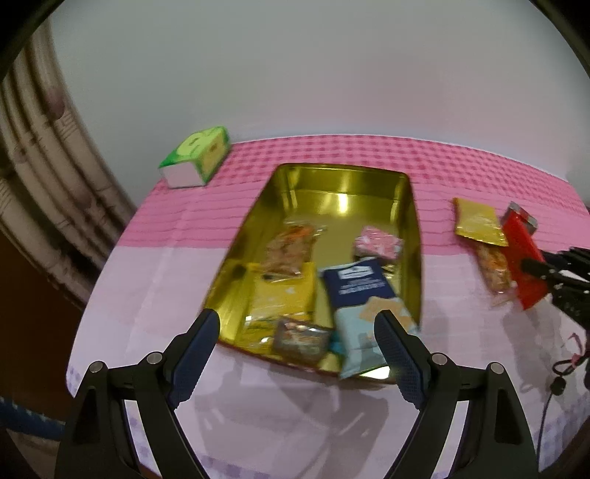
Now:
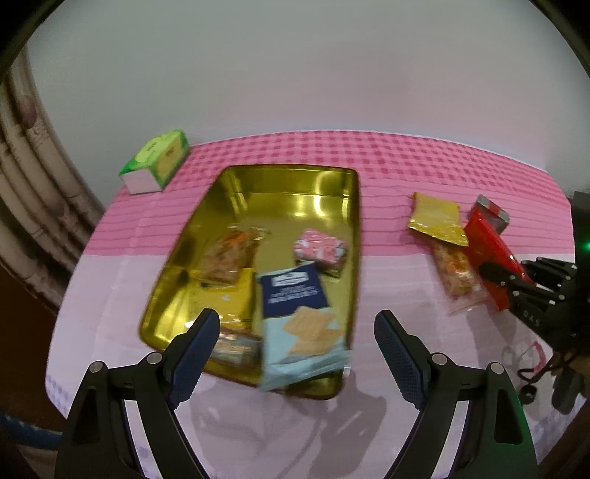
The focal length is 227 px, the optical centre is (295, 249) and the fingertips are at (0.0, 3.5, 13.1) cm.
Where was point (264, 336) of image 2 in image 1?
[339, 324]
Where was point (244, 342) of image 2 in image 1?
[312, 333]
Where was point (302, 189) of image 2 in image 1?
[354, 189]
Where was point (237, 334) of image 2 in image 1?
[305, 325]
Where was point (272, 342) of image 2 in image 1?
[350, 329]
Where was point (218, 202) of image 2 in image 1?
[271, 198]
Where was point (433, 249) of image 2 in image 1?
[475, 249]
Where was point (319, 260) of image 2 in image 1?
[380, 256]
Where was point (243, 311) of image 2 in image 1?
[308, 303]
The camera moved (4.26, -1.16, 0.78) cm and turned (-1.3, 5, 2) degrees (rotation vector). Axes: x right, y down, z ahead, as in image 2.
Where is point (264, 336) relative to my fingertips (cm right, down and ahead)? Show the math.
Same point in image 1: (339, 324)
Lens distortion: too large to triangulate
Estimated depth ≈ 15.0 cm
Right of the camera ≈ -2.2 cm
Down from the camera ≈ 6.1 cm
From the fingertips = (right, down, depth) − fingertips = (-2.2, 6.1, 15.0) − (0.0, 3.5, 13.1) = (-2.2, 2.6, 1.9) cm
Would the fingertips close on that exact spot? no
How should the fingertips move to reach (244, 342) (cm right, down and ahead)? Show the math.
Same point in image 1: (312, 333)
Lens distortion: too large to triangulate
Estimated depth ≈ 16.7 cm
Right of the camera ≈ -4.1 cm
Down from the camera ≈ 7.4 cm
From the fingertips = (right, down, depth) − fingertips = (-4.1, 7.4, 16.7) − (0.0, 3.5, 13.1) = (-4.1, 3.9, 3.6) cm
Would the fingertips close on that exact spot? no
